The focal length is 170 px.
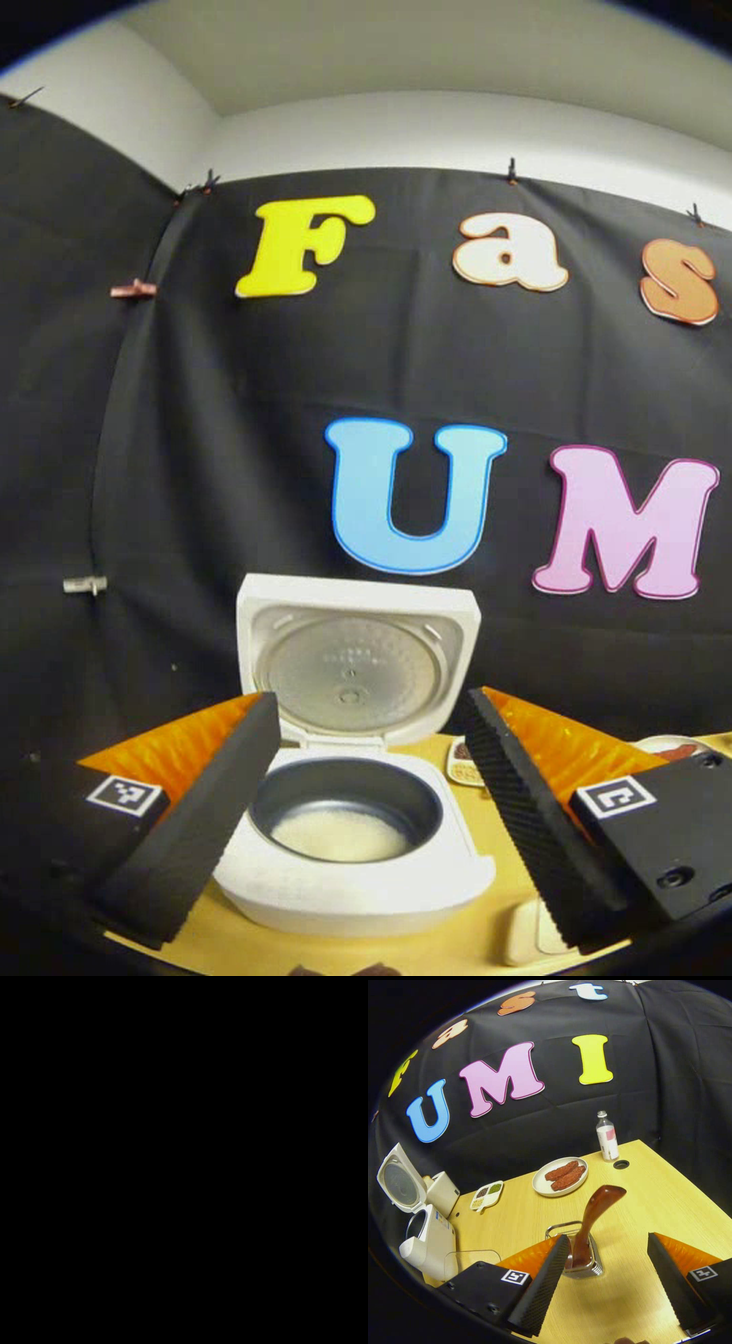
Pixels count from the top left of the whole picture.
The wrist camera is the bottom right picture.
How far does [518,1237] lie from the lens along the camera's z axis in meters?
0.376

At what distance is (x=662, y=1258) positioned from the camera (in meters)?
0.073

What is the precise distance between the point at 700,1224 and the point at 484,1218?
0.618 meters

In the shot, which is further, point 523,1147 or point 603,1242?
point 523,1147

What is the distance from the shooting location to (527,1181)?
62.2cm

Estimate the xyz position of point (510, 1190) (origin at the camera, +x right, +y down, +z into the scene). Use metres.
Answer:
(-0.156, 0.119, 0.604)

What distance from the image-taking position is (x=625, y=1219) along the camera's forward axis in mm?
295

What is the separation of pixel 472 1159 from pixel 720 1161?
114.7 centimetres

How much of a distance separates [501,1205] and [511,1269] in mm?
486

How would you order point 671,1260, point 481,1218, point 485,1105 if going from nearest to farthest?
point 671,1260 < point 481,1218 < point 485,1105

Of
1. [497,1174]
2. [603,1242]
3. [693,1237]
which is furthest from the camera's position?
[497,1174]

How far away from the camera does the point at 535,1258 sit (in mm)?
98

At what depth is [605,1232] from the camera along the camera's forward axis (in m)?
0.287

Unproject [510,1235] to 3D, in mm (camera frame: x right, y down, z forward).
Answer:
(-127, 218, 395)

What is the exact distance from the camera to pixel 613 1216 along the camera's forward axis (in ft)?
1.041

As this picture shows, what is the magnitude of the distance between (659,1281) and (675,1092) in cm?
81.6

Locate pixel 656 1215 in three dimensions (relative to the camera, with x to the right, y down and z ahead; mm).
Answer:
(212, 129, 262)

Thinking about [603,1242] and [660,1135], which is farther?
[660,1135]

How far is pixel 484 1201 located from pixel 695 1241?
2.166ft

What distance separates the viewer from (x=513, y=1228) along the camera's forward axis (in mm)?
414

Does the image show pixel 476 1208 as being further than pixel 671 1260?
Yes

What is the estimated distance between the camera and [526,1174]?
668 mm

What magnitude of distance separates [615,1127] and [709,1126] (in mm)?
446
